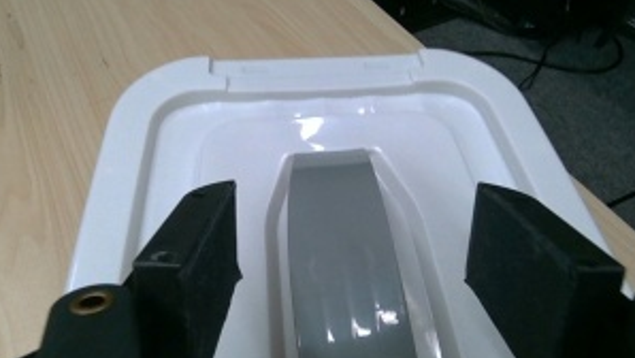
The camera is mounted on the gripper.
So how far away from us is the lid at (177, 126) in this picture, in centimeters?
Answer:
18.0
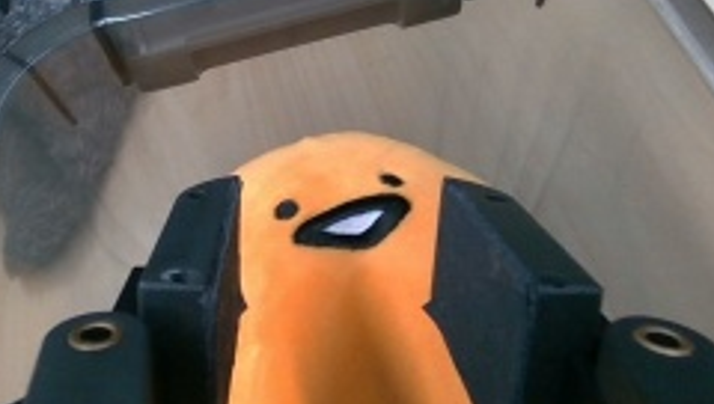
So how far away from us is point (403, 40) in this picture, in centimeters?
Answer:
18.3
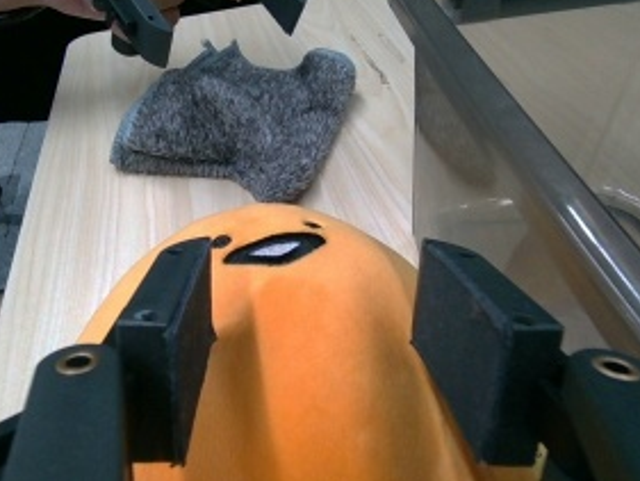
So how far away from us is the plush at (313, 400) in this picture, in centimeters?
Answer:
8.3
